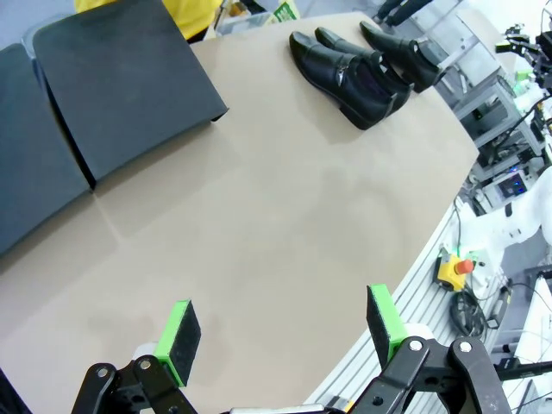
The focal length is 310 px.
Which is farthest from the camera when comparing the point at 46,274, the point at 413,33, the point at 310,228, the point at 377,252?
the point at 413,33

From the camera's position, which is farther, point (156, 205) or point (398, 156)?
point (398, 156)

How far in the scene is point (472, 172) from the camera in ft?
7.907

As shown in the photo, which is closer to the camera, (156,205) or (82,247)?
(82,247)

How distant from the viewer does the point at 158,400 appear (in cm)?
7.7

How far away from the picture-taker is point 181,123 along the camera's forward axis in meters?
0.394

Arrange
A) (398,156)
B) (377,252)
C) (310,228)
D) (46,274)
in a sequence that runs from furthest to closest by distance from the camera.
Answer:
(398,156)
(377,252)
(310,228)
(46,274)

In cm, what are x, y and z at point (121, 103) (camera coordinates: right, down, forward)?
(-20.1, -14.0, 35.3)

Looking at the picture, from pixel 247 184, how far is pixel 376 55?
16.40 inches

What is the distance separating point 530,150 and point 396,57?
220.3cm

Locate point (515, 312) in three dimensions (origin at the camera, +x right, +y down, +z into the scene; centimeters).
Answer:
(214.9, 90.7, 214.1)

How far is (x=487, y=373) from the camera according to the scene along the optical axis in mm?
72

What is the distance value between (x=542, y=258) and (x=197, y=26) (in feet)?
13.490

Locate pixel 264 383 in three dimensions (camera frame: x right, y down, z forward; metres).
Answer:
(-0.018, 0.235, 0.386)

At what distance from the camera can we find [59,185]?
0.984 ft

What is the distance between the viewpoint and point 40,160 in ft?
0.943

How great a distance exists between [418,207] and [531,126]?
6.812 feet

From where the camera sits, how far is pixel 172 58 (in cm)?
39.7

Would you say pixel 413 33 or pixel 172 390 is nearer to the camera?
pixel 172 390

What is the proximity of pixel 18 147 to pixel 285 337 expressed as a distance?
17.00 inches

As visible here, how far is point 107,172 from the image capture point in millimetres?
336

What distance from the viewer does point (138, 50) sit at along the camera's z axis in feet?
1.213

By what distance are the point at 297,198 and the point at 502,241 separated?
63.5 centimetres
